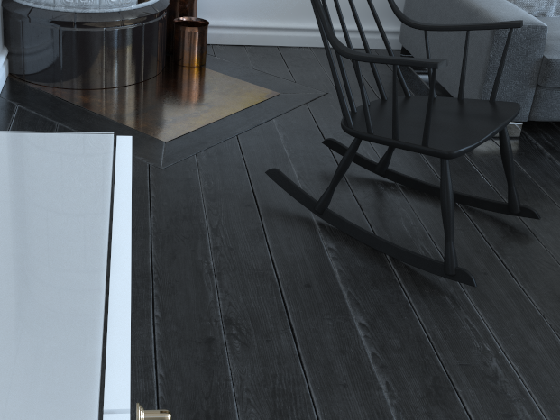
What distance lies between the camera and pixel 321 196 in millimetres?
2512

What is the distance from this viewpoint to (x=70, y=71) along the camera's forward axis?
10.7ft

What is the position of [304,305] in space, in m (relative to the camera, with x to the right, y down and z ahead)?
(0.06, 0.25, 2.15)

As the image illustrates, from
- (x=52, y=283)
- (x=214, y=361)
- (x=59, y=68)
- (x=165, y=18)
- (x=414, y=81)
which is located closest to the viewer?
(x=214, y=361)

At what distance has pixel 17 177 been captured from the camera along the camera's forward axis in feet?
32.6

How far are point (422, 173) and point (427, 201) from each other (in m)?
0.21

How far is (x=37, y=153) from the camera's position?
10055mm

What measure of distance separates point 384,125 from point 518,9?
1.19 m

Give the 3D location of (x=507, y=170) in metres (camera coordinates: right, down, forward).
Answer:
(0.72, -0.13, 2.57)

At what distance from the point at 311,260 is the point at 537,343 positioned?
63cm

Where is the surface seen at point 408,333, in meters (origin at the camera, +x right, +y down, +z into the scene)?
(0.33, 0.31, 2.09)

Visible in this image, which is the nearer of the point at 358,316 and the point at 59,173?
the point at 358,316

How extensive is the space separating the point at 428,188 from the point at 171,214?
0.89 m

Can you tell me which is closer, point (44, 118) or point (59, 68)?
point (44, 118)

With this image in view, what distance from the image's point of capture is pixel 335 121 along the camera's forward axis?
10.7ft

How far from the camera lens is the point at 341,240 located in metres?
2.46

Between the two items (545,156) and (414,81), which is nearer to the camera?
(545,156)

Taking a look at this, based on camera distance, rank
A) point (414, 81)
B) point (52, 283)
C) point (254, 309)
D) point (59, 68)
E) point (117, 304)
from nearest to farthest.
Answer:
point (117, 304)
point (254, 309)
point (59, 68)
point (414, 81)
point (52, 283)

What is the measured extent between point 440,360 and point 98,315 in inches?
319

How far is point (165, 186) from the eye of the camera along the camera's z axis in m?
2.65

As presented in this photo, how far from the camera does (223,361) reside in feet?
6.30

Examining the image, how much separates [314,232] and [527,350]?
2.31 ft

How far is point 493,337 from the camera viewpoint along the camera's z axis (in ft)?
6.97
